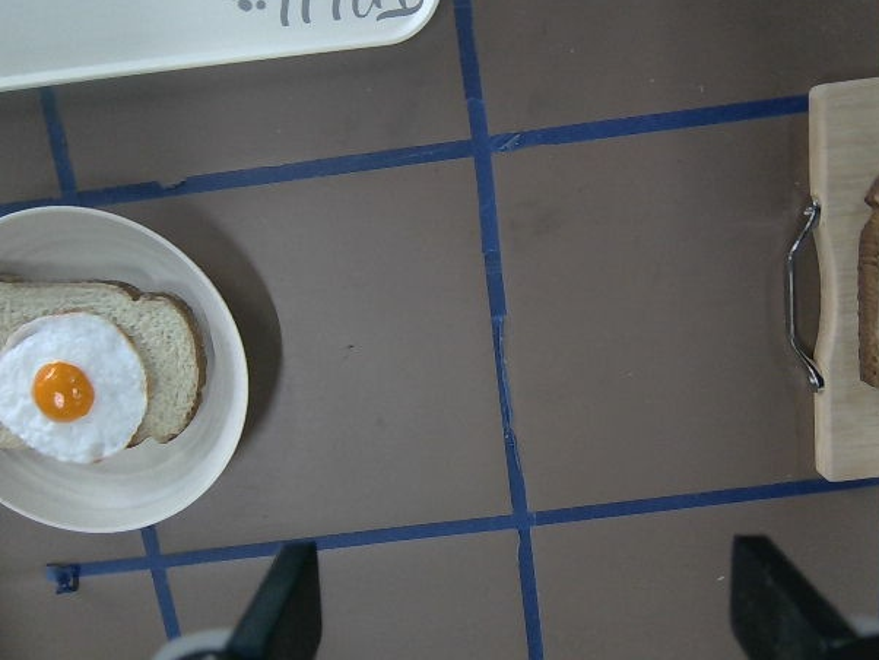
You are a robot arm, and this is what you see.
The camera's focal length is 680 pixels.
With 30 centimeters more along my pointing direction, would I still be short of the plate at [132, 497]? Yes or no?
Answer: No.
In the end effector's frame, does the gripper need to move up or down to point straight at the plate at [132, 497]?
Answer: down
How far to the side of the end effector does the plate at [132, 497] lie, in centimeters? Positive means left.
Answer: 22.6
